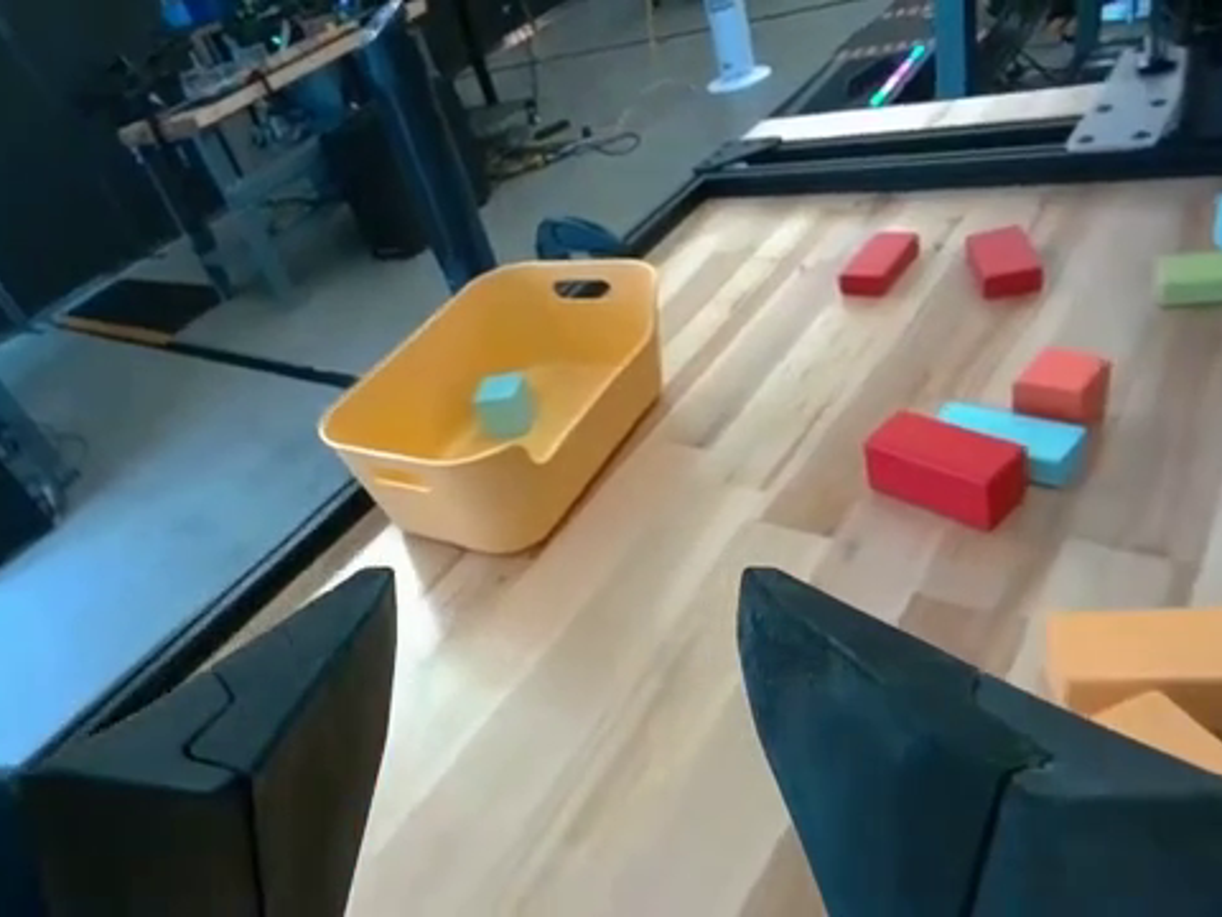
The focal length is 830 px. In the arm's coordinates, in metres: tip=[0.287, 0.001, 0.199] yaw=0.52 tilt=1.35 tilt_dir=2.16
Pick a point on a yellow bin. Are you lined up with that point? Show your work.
Yellow bin: pixel (477, 492)
Where the gripper would land if lowered straight down: below the picture
Offset right in the picture: about -0.075 m
Offset up in the picture: about 0.264 m
Picture right, in the arm's axes = (cos(yaw), sin(yaw)) = (cos(0.52), sin(0.52)) = (0.868, 0.497)
Picture up, in the arm's axes = (-sin(yaw), cos(yaw)) = (-0.497, 0.868)
Move = offset right * picture right + offset up * picture up = -0.075 * (0.868, 0.497) + 0.264 * (-0.497, 0.868) = (-0.196, 0.192) m
Target = tip + move = (0.287, 0.001) + (-0.196, 0.192) = (0.091, 0.193) m
Distance to move = sqrt((-0.196)^2 + 0.192^2) = 0.274 m
Lined up (within 0.02 m)? 0.274 >= 0.02, so no
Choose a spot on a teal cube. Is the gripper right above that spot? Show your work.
Teal cube: pixel (505, 406)
Where the gripper would land if lowered straight down: below the picture
Offset right in the picture: about -0.066 m
Offset up in the picture: about 0.387 m
Picture right, in the arm's axes = (cos(yaw), sin(yaw)) = (cos(0.52), sin(0.52)) = (0.868, 0.497)
Picture up, in the arm's axes = (-sin(yaw), cos(yaw)) = (-0.497, 0.868)
Move = offset right * picture right + offset up * picture up = -0.066 * (0.868, 0.497) + 0.387 * (-0.497, 0.868) = (-0.250, 0.303) m
Target = tip + move = (0.287, 0.001) + (-0.250, 0.303) = (0.037, 0.304) m
Distance to move = sqrt((-0.250)^2 + 0.303^2) = 0.393 m
Lined up (within 0.02 m)? 0.393 >= 0.02, so no
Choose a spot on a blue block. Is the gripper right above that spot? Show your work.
Blue block: pixel (1052, 441)
Where the gripper would land if lowered straight down: below the picture
Offset right in the picture: about 0.187 m
Offset up in the picture: about 0.230 m
Picture right, in the arm's axes = (cos(yaw), sin(yaw)) = (cos(0.52), sin(0.52)) = (0.868, 0.497)
Picture up, in the arm's axes = (-sin(yaw), cos(yaw)) = (-0.497, 0.868)
Move = offset right * picture right + offset up * picture up = 0.187 * (0.868, 0.497) + 0.230 * (-0.497, 0.868) = (0.048, 0.293) m
Target = tip + move = (0.287, 0.001) + (0.048, 0.293) = (0.335, 0.294) m
Distance to move = sqrt(0.048^2 + 0.293^2) = 0.297 m
Lined up (within 0.02 m)? 0.297 >= 0.02, so no
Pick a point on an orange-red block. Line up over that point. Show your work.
Orange-red block: pixel (940, 467)
Where the gripper would land if lowered straight down: below the picture
Offset right in the picture: about 0.134 m
Offset up in the picture: about 0.220 m
Picture right, in the arm's axes = (cos(yaw), sin(yaw)) = (cos(0.52), sin(0.52)) = (0.868, 0.497)
Picture up, in the arm's axes = (-sin(yaw), cos(yaw)) = (-0.497, 0.868)
Move = offset right * picture right + offset up * picture up = 0.134 * (0.868, 0.497) + 0.220 * (-0.497, 0.868) = (0.007, 0.258) m
Target = tip + move = (0.287, 0.001) + (0.007, 0.258) = (0.294, 0.259) m
Distance to move = sqrt(0.007^2 + 0.258^2) = 0.258 m
Lined up already (within 0.02 m)? 0.258 >= 0.02, so no
